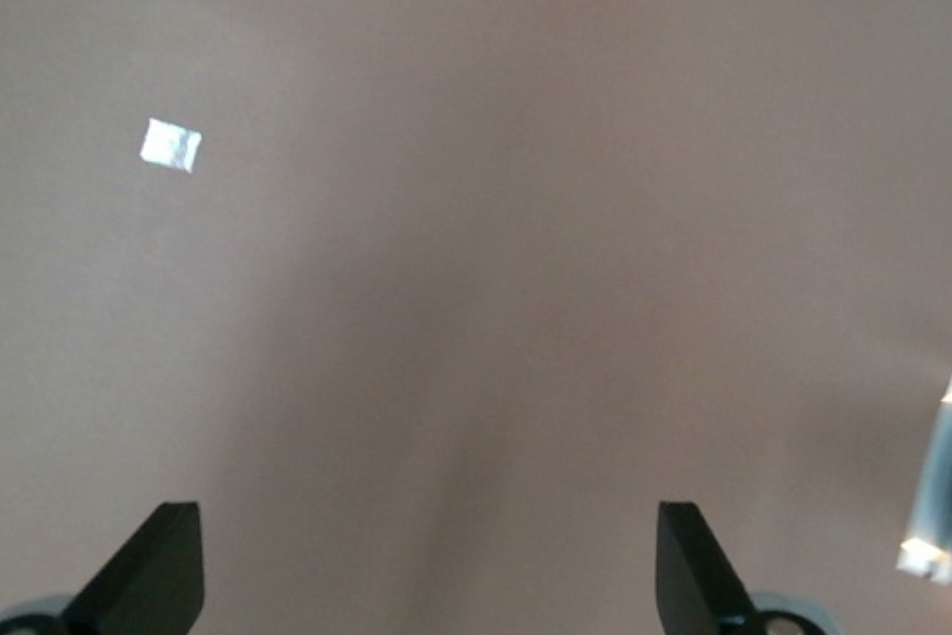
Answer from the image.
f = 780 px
Left or right: which way must the jaws travel to line up with the small white scrap at <168, 148>? Left
Where along the depth axis is the small white scrap at <168, 148>, counting from the camera (centimeters)? Round it. Spell it out. Forty-six centimetres
wrist view, how much up or down to line the jaws with the small white scrap at <168, 148> (centimeters)? Round it. Spell it out. Eight centimetres up
